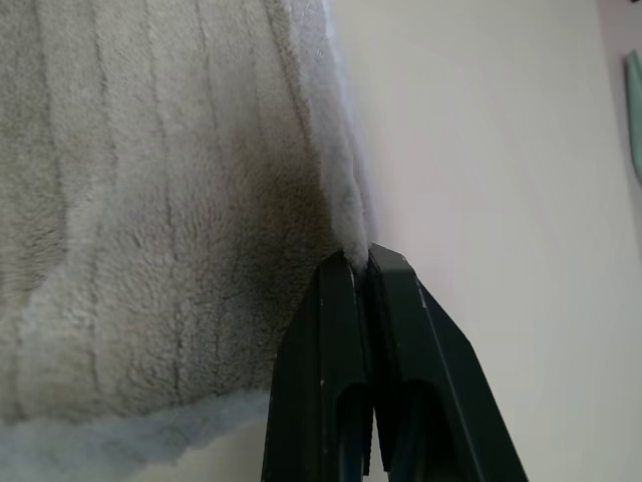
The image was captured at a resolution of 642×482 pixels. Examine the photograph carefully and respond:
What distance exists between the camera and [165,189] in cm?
8.5

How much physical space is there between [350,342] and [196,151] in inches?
2.27

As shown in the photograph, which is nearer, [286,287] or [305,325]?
[305,325]

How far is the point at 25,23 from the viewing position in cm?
8.6

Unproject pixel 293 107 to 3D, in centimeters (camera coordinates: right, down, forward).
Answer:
(-0.6, -3.5, 10.5)

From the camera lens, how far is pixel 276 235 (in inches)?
3.75

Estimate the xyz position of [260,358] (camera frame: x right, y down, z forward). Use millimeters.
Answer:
(-12, 26, 85)

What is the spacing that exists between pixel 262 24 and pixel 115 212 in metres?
0.065

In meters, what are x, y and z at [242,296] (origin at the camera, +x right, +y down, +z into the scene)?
(-0.016, 0.012, 0.087)

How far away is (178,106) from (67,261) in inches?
1.68

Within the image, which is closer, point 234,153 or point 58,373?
point 58,373

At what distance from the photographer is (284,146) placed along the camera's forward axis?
0.334 feet

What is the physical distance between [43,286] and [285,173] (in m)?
0.057

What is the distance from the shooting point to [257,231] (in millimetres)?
93

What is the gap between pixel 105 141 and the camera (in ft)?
0.278

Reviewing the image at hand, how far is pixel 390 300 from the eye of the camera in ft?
0.223

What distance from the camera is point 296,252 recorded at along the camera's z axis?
9.7cm

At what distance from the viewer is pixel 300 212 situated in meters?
0.099

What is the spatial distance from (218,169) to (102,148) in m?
0.025

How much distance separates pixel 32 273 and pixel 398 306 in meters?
0.067
